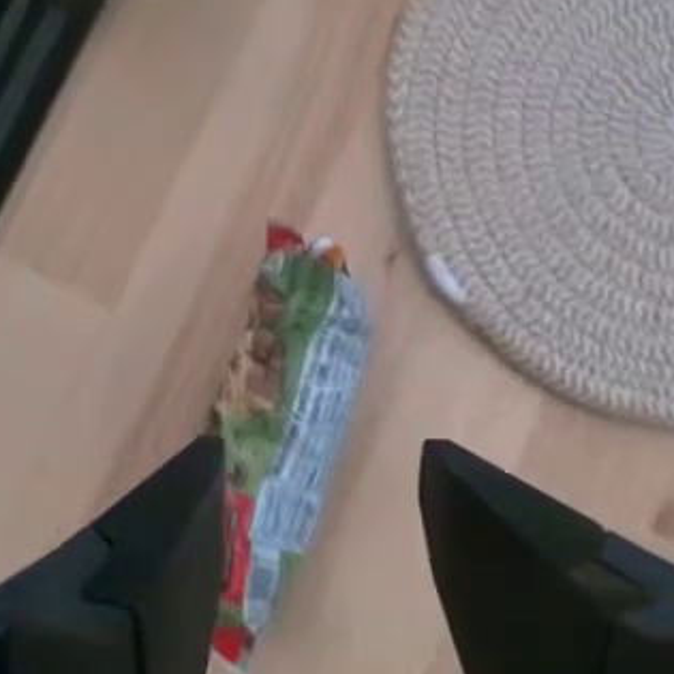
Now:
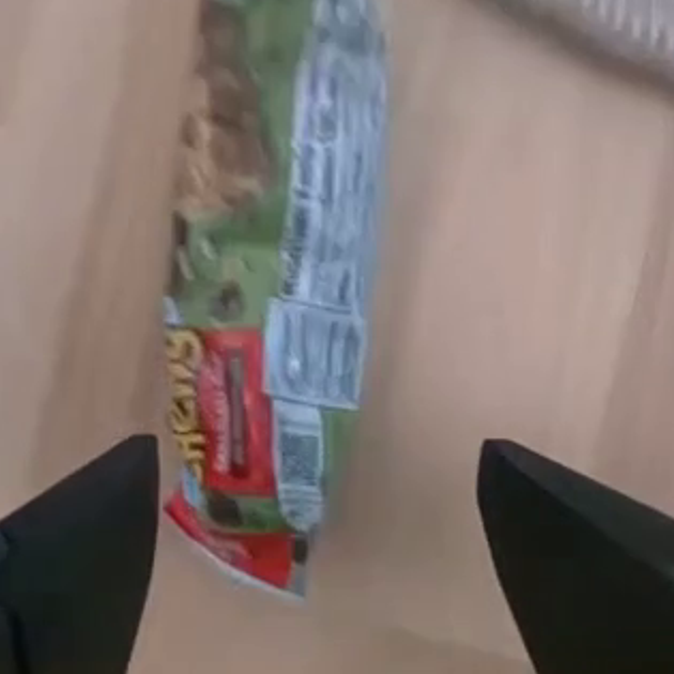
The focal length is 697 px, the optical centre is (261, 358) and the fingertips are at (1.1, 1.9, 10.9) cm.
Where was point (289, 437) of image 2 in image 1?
[258, 568]
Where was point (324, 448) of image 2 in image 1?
[277, 578]
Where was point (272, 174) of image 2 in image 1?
[282, 401]
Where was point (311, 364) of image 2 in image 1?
[280, 523]
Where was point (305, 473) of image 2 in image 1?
[263, 593]
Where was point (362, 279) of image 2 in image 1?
[324, 474]
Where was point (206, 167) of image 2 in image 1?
[241, 387]
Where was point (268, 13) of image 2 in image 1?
[300, 302]
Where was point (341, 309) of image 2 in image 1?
[306, 490]
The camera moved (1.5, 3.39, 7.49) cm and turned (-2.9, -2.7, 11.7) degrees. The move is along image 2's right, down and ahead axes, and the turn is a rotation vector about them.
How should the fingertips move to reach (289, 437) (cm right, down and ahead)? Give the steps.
Same point in image 1: (258, 568)
Lens distortion: small
With the camera's turn undone = (258, 568) rotated by (2.9, 2.7, -11.7) degrees = (329, 524)
Parallax in y = 524 − 437 = 87 px
Pixels from centre = 524 − 358 = 166 px
Depth = (focal length × move down − pixels from centre × move ahead) ÷ parallax = (697 × 3.39 − 166 × 7.49) ÷ 87 = (2362.83 − 1243.34) ÷ 87 = 1119.49 ÷ 87 = 12.9 cm
Right of the camera = (x − centre x) × depth ÷ focal length = (289 − 261) × 12.9 ÷ 697 = 0.5 cm
Down from the camera = (y − centre y) × depth ÷ focal length = (437 − 358) × 12.9 ÷ 697 = 1.5 cm
From the fingertips = (right, down, depth) − fingertips = (0.5, 1.5, 12.9) − (1.1, 1.9, 10.9) = (-0.6, -0.4, 2.0) cm
Between the fingers? no
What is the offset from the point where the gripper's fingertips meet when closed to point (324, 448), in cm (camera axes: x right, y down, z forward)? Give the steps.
Same point in image 1: (277, 578)
Lens distortion: small
With the camera's turn undone = (277, 578) rotated by (2.9, 2.7, -11.7) degrees = (350, 530)
Parallax in y = 530 − 448 = 82 px
Pixels from centre = 530 − 358 = 172 px
Depth = (focal length × move down − pixels from centre × move ahead) ÷ parallax = (697 × 3.39 − 172 × 7.49) ÷ 82 = (2362.83 − 1288.28) ÷ 82 = 1074.55 ÷ 82 = 13.1 cm
Right of the camera = (x − centre x) × depth ÷ focal length = (324 − 261) × 13.1 ÷ 697 = 1.2 cm
Down from the camera = (y − centre y) × depth ÷ focal length = (448 − 358) × 13.1 ÷ 697 = 1.7 cm
From the fingertips = (right, down, depth) − fingertips = (1.2, 1.7, 13.1) − (1.1, 1.9, 10.9) = (0.1, -0.2, 2.2) cm
Between the fingers? no
